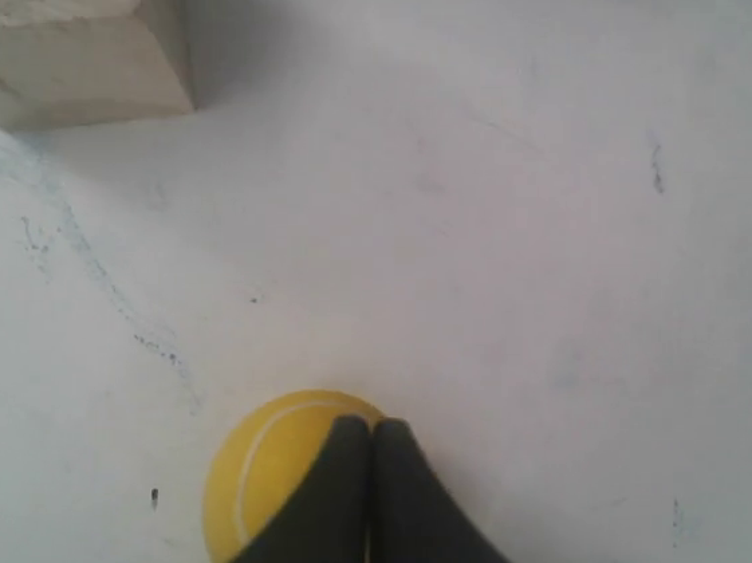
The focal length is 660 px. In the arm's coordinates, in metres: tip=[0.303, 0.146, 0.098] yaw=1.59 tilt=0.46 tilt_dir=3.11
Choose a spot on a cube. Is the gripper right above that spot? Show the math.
Cube: pixel (34, 63)
Where the gripper would land: (356, 420)
Offset right in the image ~ -0.084 m
Offset up in the image ~ 0.094 m
Image right, in the arm's axes = (cos(yaw), sin(yaw)) = (cos(1.59), sin(1.59)) = (-0.019, 1.000)
Image up, in the arm's axes = (-sin(yaw), cos(yaw)) = (-1.000, -0.019)
Move = offset right * image right + offset up * image up = -0.084 * (-0.019, 1.000) + 0.094 * (-1.000, -0.019) = (-0.092, -0.086) m
Target = tip + move = (0.303, 0.146) + (-0.092, -0.086) = (0.211, 0.060) m
Length of the move = sqrt((-0.092)**2 + (-0.086)**2) = 0.126 m
Lined up (within 0.02 m)? 0.126 >= 0.02, so no
